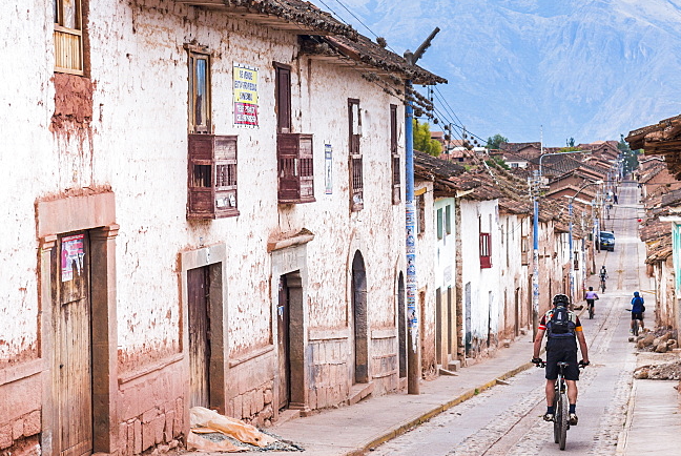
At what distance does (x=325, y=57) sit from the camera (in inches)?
744

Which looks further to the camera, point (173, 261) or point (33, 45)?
point (173, 261)

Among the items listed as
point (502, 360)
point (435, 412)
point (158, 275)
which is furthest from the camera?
point (502, 360)

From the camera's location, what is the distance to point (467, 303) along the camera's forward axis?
3702 cm

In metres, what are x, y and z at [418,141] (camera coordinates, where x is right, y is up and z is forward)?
(4.09, 4.53, 62.78)

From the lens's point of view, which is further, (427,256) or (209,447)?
(427,256)

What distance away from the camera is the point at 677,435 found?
1441cm

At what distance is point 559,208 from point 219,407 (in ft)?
156

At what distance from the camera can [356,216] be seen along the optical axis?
22.0m

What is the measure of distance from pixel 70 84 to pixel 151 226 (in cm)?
232

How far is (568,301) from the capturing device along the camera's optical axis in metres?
14.2

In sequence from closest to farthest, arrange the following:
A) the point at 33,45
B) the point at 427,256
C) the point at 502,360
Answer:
the point at 33,45 → the point at 427,256 → the point at 502,360

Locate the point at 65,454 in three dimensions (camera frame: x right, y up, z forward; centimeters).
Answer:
(-250, -206, 1117)

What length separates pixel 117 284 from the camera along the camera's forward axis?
477 inches

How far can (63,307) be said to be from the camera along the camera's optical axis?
11232mm

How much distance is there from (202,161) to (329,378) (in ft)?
22.8

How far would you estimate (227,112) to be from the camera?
50.1ft

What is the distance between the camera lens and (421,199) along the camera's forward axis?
29.7m

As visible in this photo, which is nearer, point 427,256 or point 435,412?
point 435,412

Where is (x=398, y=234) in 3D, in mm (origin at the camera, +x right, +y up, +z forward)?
(1235, -144, 25512)

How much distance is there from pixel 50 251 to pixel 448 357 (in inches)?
965

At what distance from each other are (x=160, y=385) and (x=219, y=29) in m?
4.56

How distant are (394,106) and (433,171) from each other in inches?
163
